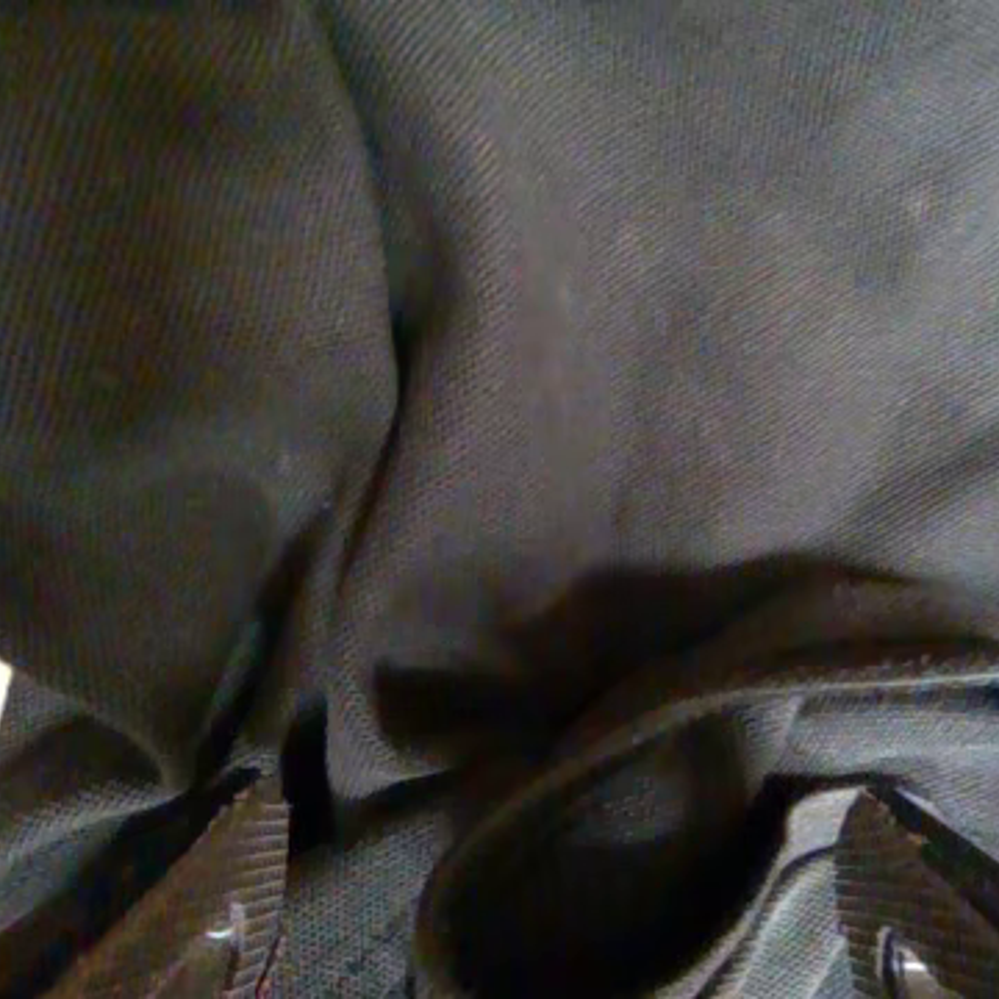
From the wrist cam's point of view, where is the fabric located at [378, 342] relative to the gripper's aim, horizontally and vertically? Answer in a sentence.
You point straight at the fabric located at [378, 342] after moving 2.0 cm to the left and 4.5 cm up.
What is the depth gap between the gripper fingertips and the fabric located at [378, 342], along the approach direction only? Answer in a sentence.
Along the gripper's pointing direction, the fabric located at [378, 342] lies ahead of the fingertips by 2.5 cm.
